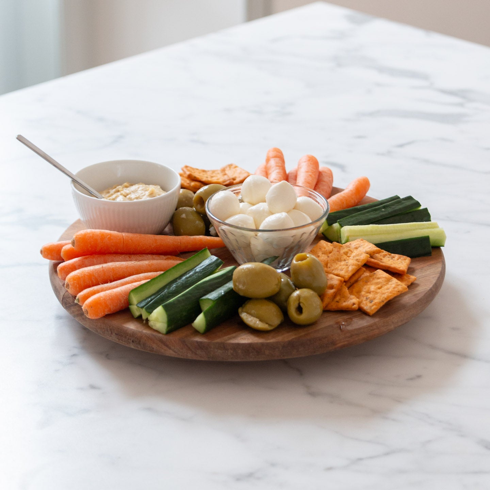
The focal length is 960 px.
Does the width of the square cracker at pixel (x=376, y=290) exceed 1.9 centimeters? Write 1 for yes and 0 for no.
1
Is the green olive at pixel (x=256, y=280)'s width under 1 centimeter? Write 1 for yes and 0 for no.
0
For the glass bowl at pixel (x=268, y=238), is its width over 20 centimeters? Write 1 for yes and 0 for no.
0
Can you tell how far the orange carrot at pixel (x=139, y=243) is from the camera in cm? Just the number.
81.3
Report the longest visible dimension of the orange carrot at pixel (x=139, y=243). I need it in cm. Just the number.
12.8
